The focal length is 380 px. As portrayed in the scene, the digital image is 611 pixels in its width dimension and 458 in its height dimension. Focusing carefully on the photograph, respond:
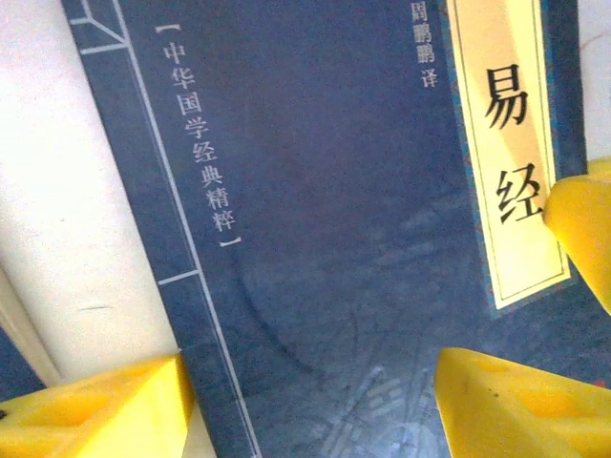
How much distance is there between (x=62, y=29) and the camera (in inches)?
2.98

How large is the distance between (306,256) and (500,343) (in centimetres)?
6.8

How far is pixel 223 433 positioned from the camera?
89mm

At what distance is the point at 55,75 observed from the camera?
0.076m

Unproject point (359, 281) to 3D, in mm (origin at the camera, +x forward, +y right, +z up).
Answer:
(94, 13, -13)

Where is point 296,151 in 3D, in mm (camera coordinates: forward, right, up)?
(86, -2, 18)

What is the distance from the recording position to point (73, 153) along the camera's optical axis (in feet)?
0.257

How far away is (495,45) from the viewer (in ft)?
0.325

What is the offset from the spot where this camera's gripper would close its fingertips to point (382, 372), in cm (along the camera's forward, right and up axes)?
(0.6, 1.9, -0.3)

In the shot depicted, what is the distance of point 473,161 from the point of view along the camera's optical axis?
101 millimetres

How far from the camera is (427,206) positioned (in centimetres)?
9.7

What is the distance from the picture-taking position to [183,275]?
0.082 m

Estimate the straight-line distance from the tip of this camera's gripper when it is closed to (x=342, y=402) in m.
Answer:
0.013

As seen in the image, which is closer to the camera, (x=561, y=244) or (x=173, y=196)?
(x=173, y=196)

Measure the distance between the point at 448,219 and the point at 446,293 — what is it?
20mm

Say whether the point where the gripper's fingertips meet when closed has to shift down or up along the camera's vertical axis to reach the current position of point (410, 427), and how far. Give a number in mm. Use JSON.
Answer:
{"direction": "down", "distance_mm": 21}

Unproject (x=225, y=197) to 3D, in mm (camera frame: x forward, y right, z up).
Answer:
(83, -18, 7)

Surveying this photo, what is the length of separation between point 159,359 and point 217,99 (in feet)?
0.194

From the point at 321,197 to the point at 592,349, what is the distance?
0.359 ft

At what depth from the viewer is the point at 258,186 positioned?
8.4 centimetres

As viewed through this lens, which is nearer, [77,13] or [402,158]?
[77,13]

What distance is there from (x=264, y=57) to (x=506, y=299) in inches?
3.68

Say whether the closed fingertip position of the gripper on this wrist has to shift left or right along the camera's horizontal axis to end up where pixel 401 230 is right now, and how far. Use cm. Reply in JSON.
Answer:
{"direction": "right", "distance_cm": 2.3}

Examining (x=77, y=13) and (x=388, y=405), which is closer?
(x=77, y=13)
